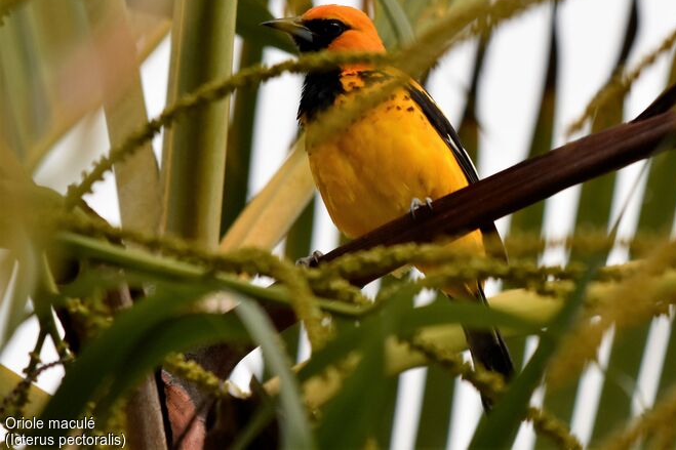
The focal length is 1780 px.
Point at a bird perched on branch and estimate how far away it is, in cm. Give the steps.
Pixel: (383, 147)
Edges: (309, 11), (506, 377)
Size in pixels = √((506 - 309)² + (377 - 11)²) = 416 px
Actual size ≈ 18.5 cm
Distance from the camera = focal length × actual size / size in pixels = 1780 × 18.5 / 416 = 79.2 cm
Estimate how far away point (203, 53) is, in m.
0.576
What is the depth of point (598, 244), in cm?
41.6
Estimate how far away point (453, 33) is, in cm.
41.1
